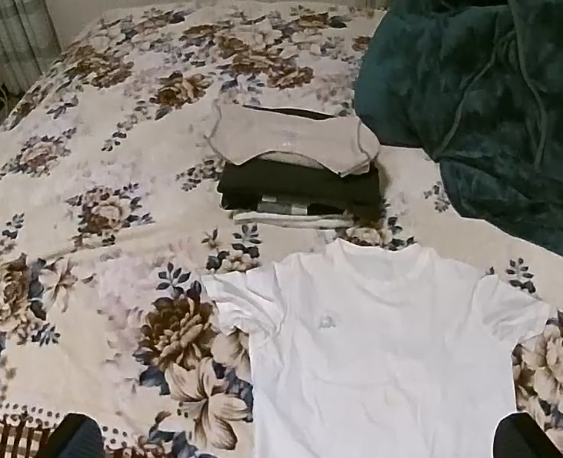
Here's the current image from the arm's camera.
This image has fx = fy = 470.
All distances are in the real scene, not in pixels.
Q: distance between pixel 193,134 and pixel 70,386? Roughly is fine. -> Around 63 cm, point to point.
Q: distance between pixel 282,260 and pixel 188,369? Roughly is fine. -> Around 26 cm, point to point.
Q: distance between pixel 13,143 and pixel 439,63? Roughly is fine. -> Around 111 cm, point to point.
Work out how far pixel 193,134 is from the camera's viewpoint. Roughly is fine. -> Approximately 108 cm.
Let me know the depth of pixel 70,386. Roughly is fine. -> Pixel 70,386 sits about 69 cm away.
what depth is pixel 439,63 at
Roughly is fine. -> I'd say 104 cm.
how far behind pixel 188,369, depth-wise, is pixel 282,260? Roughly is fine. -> Estimated 13 cm.
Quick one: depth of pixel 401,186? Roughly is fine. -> Around 96 cm.
